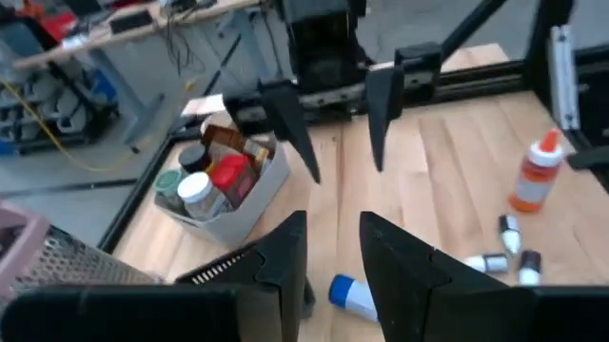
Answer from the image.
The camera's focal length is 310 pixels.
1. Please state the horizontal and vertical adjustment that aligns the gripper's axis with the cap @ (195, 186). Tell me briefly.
It's 16.0 cm left and 10.1 cm down.
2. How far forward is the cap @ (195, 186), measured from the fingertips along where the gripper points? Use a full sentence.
Along where the gripper points, the separation between its tips and the cap @ (195, 186) is 28.3 cm.
